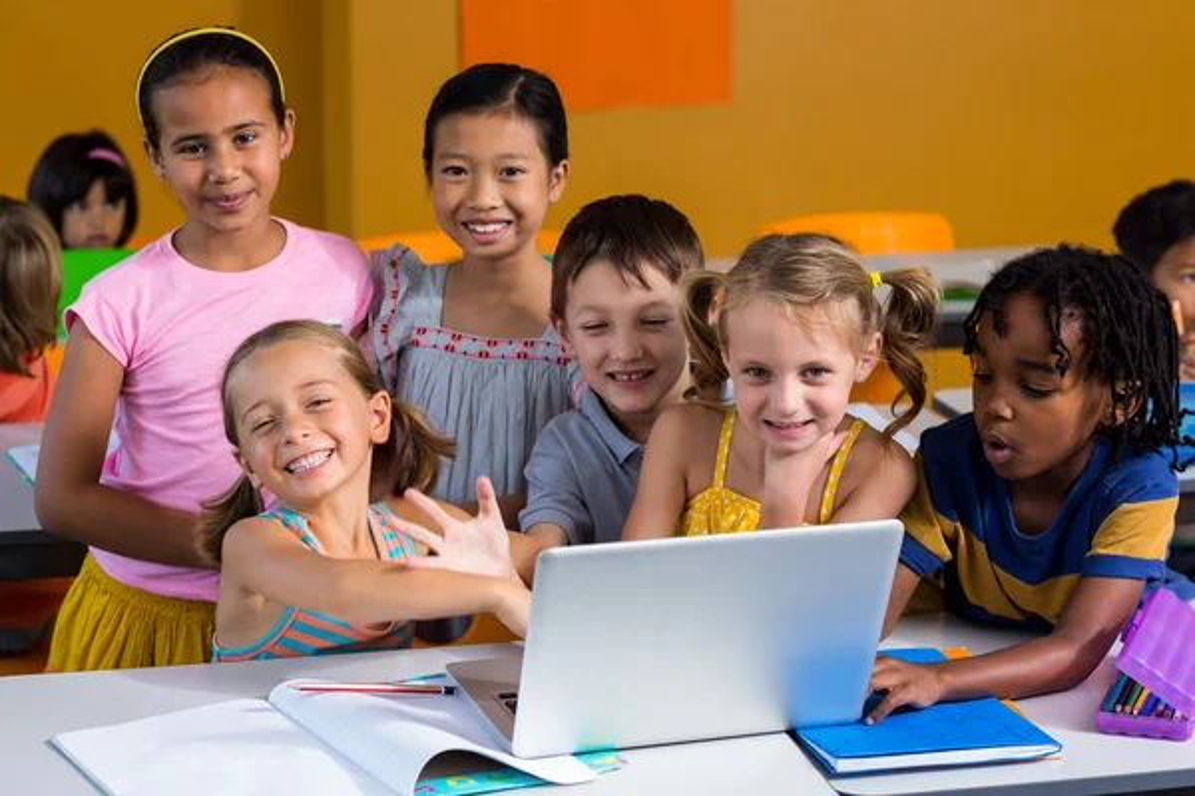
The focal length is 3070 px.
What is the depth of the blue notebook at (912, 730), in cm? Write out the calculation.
Edges: (794, 733), (1024, 715)
Real size parallel to the image plane ~ 22.8 cm
Size in pixels = sqrt((1024 - 794)**2 + (733 - 715)**2) = 231 px
Distance from the camera = focal length * real size / size in pixels = 3070 * 22.8 / 231 = 303.0 cm
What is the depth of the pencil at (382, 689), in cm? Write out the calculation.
Edges: (290, 686), (454, 689)
Real size parallel to the image plane ~ 16.7 cm
Size in pixels = sqrt((454 - 290)**2 + (689 - 686)**2) = 164 px
Distance from the camera = focal length * real size / size in pixels = 3070 * 16.7 / 164 = 312.6 cm
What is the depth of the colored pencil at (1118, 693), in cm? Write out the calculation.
Edges: (1126, 676), (1109, 712)
Real size parallel to the image plane ~ 4.1 cm
Size in pixels = sqrt((1126 - 1109)**2 + (712 - 676)**2) = 40 px
Distance from the camera = focal length * real size / size in pixels = 3070 * 4.1 / 40 = 314.7 cm
